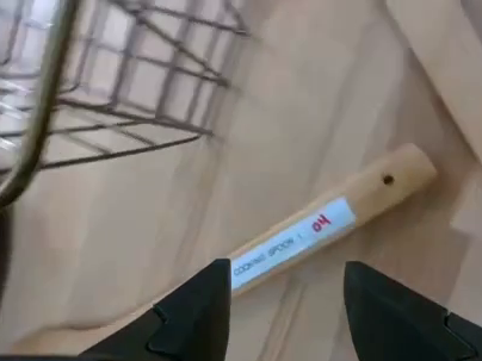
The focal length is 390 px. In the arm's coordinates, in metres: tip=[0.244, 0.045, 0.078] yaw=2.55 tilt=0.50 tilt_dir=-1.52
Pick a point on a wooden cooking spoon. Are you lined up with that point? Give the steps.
Wooden cooking spoon: at (328, 224)
Going straight down, the gripper lands at: (328, 264)
Error right in the image ≈ 0.000 m
Error up in the image ≈ 0.019 m
Image right, in the arm's axes = (cos(yaw), sin(yaw)) = (cos(2.55), sin(2.55)) = (-0.830, 0.558)
Image up, in the arm's axes = (-sin(yaw), cos(yaw)) = (-0.558, -0.830)
Move = error right × image right + error up × image up = 0.000 × (-0.830, 0.558) + 0.019 × (-0.558, -0.830) = (-0.011, -0.016) m
Goal = tip + move = (0.244, 0.045) + (-0.011, -0.016) = (0.233, 0.029) m
Distance to move = √((-0.011)² + (-0.016)²) = 0.019 m
Lined up (within 0.02 m)? 0.019 < 0.02, so yes
